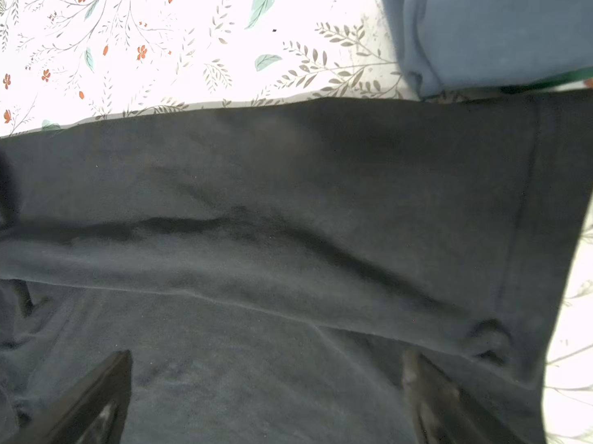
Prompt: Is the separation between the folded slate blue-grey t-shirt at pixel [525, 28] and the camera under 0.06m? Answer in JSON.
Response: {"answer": false}

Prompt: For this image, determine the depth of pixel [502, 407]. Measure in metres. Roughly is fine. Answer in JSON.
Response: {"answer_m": 0.17}

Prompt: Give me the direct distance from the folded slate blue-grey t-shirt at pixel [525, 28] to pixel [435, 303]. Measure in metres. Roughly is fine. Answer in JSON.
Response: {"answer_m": 0.13}

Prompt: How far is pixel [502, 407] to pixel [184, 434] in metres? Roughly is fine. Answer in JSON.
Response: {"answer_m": 0.23}

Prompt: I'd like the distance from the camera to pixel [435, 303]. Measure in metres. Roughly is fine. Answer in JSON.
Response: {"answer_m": 0.16}

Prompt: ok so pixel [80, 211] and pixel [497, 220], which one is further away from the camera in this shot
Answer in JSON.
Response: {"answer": "pixel [80, 211]"}

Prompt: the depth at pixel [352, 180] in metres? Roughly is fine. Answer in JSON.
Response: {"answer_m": 0.18}

